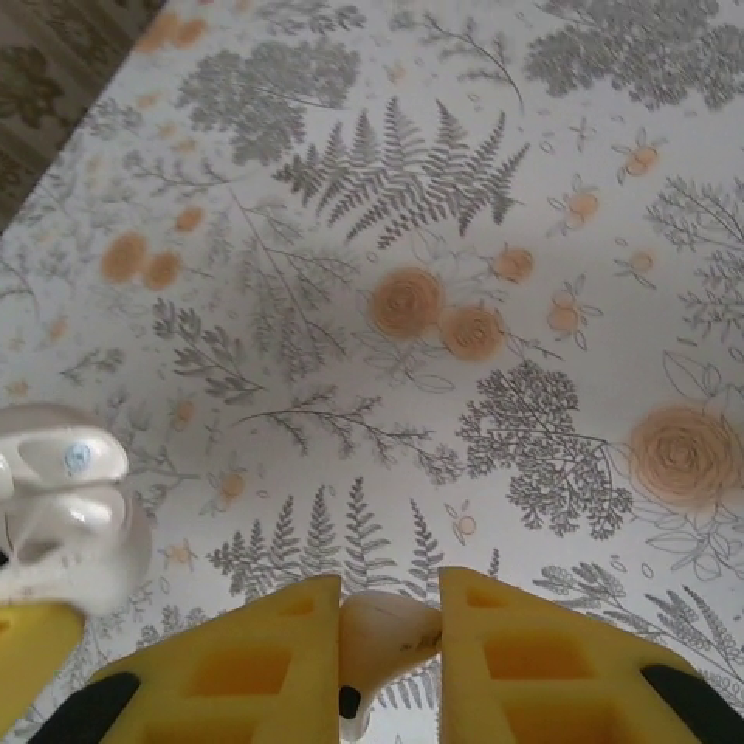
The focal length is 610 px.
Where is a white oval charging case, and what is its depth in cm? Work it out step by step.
Location: (31, 523)
Endpoints: (25, 405), (25, 600)
Apparent size = 600 - 405 = 195 px
Actual size ~ 4.2 cm
Depth = focal length * actual size / apparent size = 610 * 4.2 / 195 = 13.1 cm
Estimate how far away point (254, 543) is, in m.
0.297
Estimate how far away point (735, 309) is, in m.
0.249
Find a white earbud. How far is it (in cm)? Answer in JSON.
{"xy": [391, 631], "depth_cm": 8.8}
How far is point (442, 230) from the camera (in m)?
0.319
